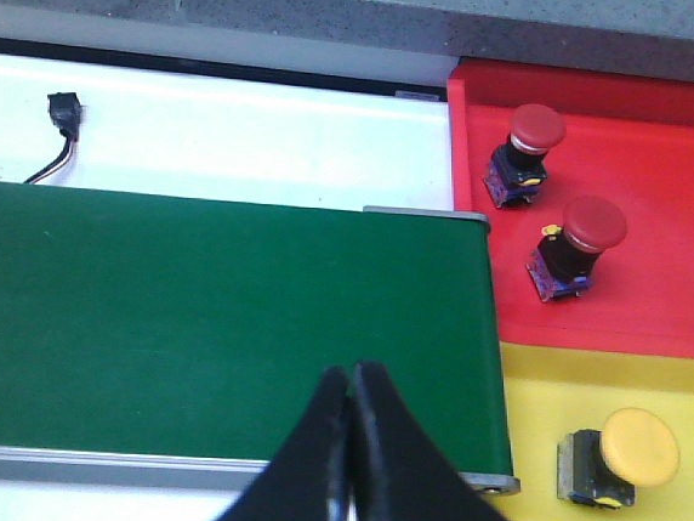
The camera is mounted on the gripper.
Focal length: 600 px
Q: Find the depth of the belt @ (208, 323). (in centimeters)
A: 31.4 cm from the camera.
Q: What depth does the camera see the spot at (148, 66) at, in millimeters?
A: Depth: 500 mm.
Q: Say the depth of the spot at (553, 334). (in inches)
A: The camera is 14.5 in from the spot at (553, 334).
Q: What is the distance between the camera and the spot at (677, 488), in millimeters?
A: Its depth is about 355 mm.
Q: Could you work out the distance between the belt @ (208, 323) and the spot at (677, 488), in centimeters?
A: 28.8 cm
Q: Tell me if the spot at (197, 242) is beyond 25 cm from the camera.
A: yes
